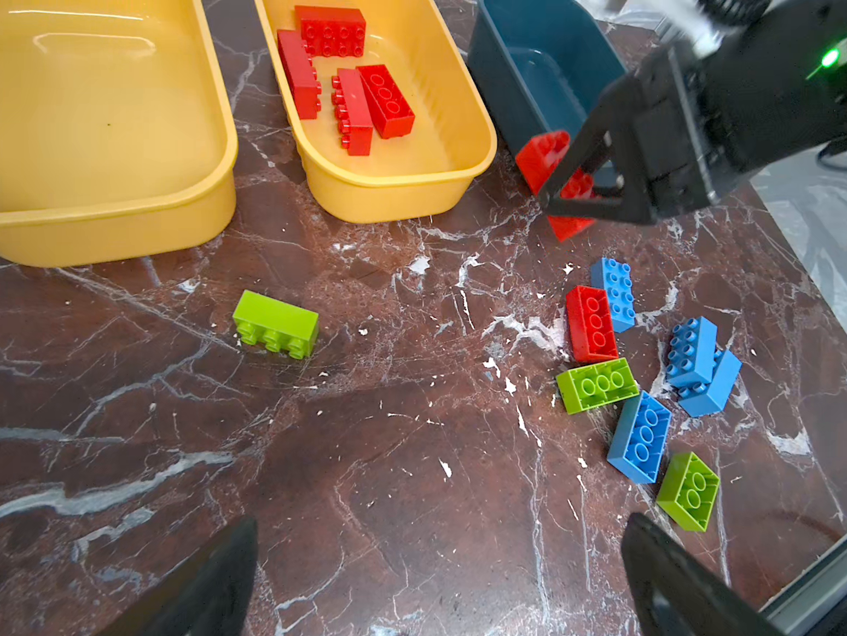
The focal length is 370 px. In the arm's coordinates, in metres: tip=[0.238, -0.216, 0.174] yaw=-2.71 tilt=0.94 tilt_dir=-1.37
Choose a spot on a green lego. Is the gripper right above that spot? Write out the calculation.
Green lego: pixel (278, 325)
Where the gripper would land: (357, 525)
Gap right in the image ≈ -0.063 m
Gap up in the image ≈ 0.108 m
Image right, in the arm's axes = (cos(yaw), sin(yaw)) = (cos(-2.71), sin(-2.71)) = (-0.908, -0.418)
Image up, in the arm's axes = (-sin(yaw), cos(yaw)) = (0.418, -0.908)
Move = gap right · image right + gap up · image up = -0.063 · (-0.908, -0.418) + 0.108 · (0.418, -0.908) = (0.102, -0.072) m
Target = tip + move = (0.238, -0.216) + (0.102, -0.072) = (0.340, -0.288) m
Distance to move = √(0.102² + (-0.072)²) = 0.125 m
Lined up (within 0.02 m)? 0.125 ≥ 0.02, so no
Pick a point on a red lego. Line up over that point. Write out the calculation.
Red lego: pixel (388, 106)
Where the gripper would land: (357, 525)
Gap right in the image ≈ -0.006 m, after correcting for the viewing angle (in raw pixels, the point is right of the landing spot)
Gap up in the image ≈ 0.330 m
Image right, in the arm's axes = (cos(yaw), sin(yaw)) = (cos(-2.71), sin(-2.71)) = (-0.908, -0.418)
Image up, in the arm's axes = (-sin(yaw), cos(yaw)) = (0.418, -0.908)
Move = gap right · image right + gap up · image up = -0.006 · (-0.908, -0.418) + 0.330 · (0.418, -0.908) = (0.143, -0.297) m
Target = tip + move = (0.238, -0.216) + (0.143, -0.297) = (0.381, -0.513) m
Distance to move = √(0.143² + (-0.297)²) = 0.330 m
Lined up to begin with (within 0.02 m)? 0.330 ≥ 0.02, so no
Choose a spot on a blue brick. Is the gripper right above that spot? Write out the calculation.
Blue brick: pixel (639, 436)
Where the gripper would land: (357, 525)
Gap right in the image ≈ 0.221 m
Gap up in the image ≈ 0.058 m
Image right, in the arm's axes = (cos(yaw), sin(yaw)) = (cos(-2.71), sin(-2.71)) = (-0.908, -0.418)
Image up, in the arm's axes = (-sin(yaw), cos(yaw)) = (0.418, -0.908)
Move = gap right · image right + gap up · image up = 0.221 · (-0.908, -0.418) + 0.058 · (0.418, -0.908) = (-0.176, -0.145) m
Target = tip + move = (0.238, -0.216) + (-0.176, -0.145) = (0.062, -0.361) m
Distance to move = √((-0.176)² + (-0.145)²) = 0.228 m
Lined up (within 0.02 m)? 0.228 ≥ 0.02, so no
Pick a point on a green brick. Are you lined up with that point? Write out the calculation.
Green brick: pixel (599, 384)
Where the gripper would land: (357, 525)
Gap right in the image ≈ 0.197 m
Gap up in the image ≈ 0.100 m
Image right, in the arm's axes = (cos(yaw), sin(yaw)) = (cos(-2.71), sin(-2.71)) = (-0.908, -0.418)
Image up, in the arm's axes = (-sin(yaw), cos(yaw)) = (0.418, -0.908)
Move = gap right · image right + gap up · image up = 0.197 · (-0.908, -0.418) + 0.100 · (0.418, -0.908) = (-0.137, -0.173) m
Target = tip + move = (0.238, -0.216) + (-0.137, -0.173) = (0.101, -0.389) m
Distance to move = √((-0.137)² + (-0.173)²) = 0.221 m
Lined up (within 0.02 m)? 0.221 ≥ 0.02, so no
